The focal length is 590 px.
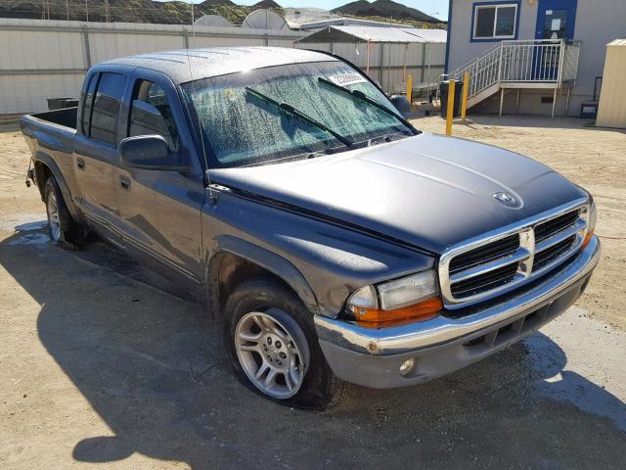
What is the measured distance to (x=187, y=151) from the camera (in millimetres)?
3545

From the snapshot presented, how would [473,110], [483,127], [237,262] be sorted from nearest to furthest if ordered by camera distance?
[237,262] < [483,127] < [473,110]

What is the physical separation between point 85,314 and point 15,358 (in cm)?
74

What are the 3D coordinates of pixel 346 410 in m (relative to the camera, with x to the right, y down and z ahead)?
(0.19, 0.99, 3.32)

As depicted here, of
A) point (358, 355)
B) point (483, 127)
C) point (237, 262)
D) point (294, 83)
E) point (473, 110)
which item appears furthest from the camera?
point (473, 110)

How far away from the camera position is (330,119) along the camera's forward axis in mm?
3945

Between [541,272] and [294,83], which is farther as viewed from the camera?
[294,83]

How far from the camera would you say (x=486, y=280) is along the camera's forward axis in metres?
2.90

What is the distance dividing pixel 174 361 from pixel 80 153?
207 cm

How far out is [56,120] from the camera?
21.1 feet

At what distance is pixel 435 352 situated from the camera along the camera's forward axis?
270 cm

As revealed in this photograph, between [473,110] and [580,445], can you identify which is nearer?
[580,445]

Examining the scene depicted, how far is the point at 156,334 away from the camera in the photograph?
431 cm

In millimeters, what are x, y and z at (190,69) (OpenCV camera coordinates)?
(-814, -1100, 3896)

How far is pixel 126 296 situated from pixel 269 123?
7.26 ft

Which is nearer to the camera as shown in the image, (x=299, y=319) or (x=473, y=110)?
(x=299, y=319)

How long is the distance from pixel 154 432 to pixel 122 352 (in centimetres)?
103

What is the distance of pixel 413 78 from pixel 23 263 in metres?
22.6

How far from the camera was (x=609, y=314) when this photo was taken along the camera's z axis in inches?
175

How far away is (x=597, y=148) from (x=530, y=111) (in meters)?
7.72

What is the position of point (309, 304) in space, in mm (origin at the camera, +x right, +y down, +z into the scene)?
(-17, 333, 2834)

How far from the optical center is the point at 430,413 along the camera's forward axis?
330 centimetres

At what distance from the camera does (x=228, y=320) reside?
11.4 ft
